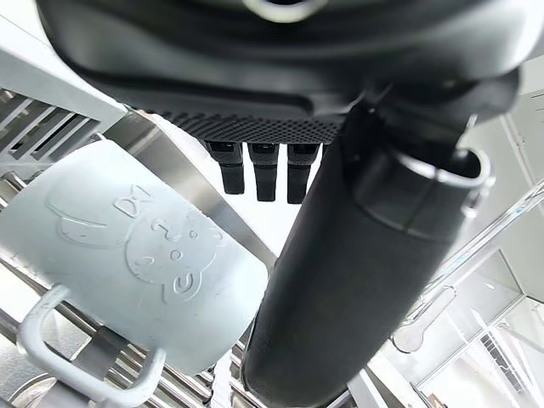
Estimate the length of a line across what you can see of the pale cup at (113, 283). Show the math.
Actual size ≈ 11.1 cm
Endpoints: (14, 200), (211, 364)
Apparent size = sqrt((211 - 14)^2 + (364 - 200)^2) = 256 px
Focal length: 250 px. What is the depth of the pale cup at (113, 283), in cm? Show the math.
Distance from the camera = focal length * actual size / apparent size = 250 * 11.1 / 256 = 10.8 cm
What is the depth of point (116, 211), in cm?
11.6
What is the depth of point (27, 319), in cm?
8.3
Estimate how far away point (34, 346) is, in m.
0.077
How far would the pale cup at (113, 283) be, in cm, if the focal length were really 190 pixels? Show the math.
Distance from the camera = focal length * actual size / apparent size = 190 * 11.1 / 256 = 8.2 cm
